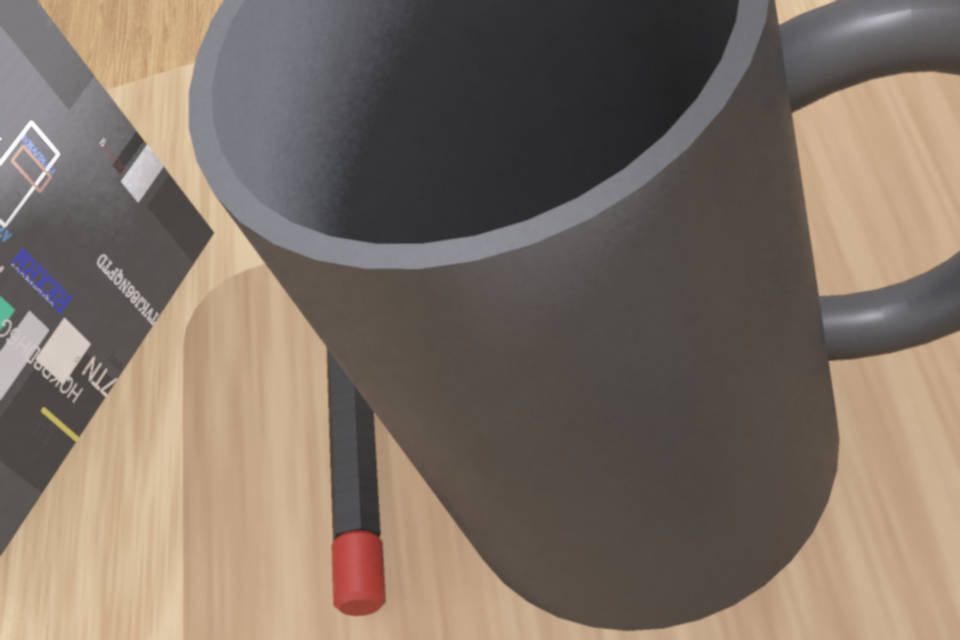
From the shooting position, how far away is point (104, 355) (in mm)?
263

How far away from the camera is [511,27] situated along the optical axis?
0.609 feet

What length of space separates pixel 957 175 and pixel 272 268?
143 millimetres

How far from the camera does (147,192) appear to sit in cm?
26.2

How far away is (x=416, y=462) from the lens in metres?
0.18

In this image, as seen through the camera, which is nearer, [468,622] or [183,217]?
[468,622]

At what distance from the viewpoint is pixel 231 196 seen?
140mm

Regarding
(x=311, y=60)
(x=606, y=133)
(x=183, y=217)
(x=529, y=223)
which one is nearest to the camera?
(x=529, y=223)

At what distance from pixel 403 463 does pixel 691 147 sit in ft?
0.41

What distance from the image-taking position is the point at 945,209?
0.763 feet

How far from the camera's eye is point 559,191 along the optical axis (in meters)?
0.21

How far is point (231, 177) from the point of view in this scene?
0.464 ft

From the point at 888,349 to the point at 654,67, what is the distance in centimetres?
5.5

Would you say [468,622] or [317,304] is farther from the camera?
[468,622]

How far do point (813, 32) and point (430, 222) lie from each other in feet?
0.25

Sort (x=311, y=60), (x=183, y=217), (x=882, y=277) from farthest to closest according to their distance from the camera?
(x=183, y=217)
(x=882, y=277)
(x=311, y=60)

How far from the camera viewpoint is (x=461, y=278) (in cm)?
12.8

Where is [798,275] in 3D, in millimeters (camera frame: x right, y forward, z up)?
(40, 163, 6)

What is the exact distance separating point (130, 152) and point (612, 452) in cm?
13.7

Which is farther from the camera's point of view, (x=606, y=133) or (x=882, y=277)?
(x=882, y=277)

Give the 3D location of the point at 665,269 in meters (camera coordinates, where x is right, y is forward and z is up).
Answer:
(0.019, 0.135, 0.005)

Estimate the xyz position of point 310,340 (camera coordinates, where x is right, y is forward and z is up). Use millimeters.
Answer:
(-34, 259, -4)

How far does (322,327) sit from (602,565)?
6.0cm
